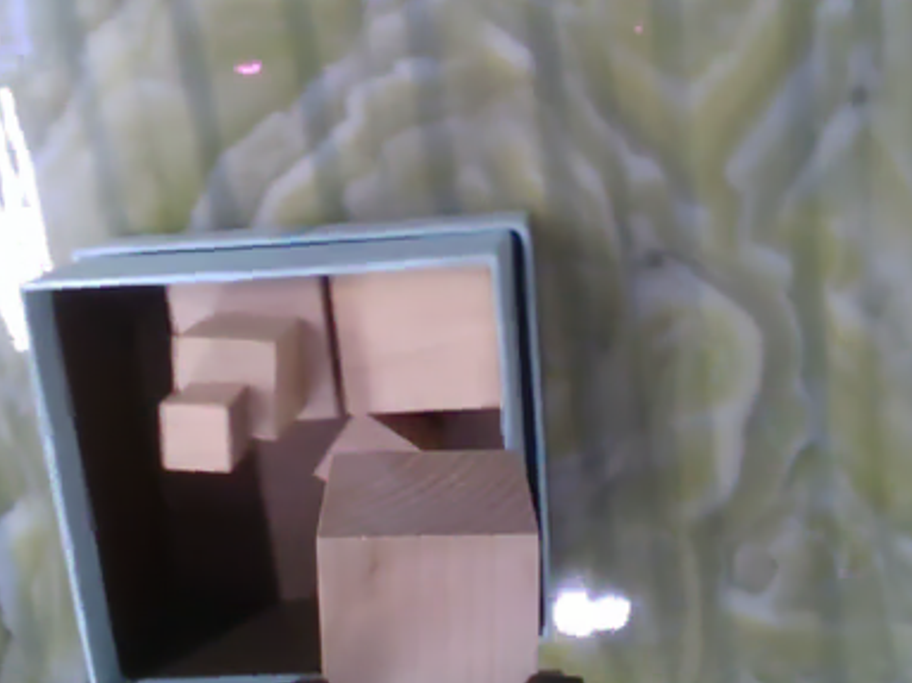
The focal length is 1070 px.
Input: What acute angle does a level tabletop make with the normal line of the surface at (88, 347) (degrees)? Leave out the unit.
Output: 1
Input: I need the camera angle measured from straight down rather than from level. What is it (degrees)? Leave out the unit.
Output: 16
